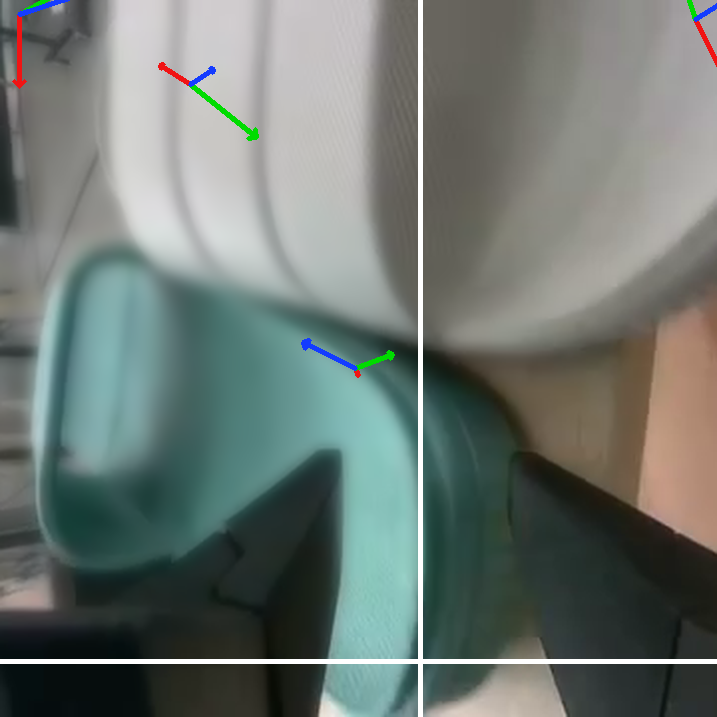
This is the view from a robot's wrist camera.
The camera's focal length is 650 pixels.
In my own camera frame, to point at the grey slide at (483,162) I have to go up.
